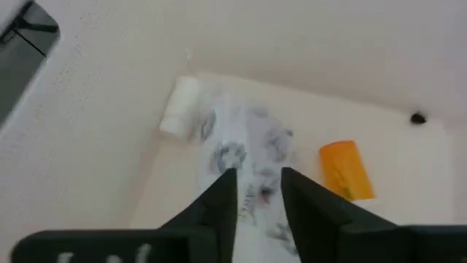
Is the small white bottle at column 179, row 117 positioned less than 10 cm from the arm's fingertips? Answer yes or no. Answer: no
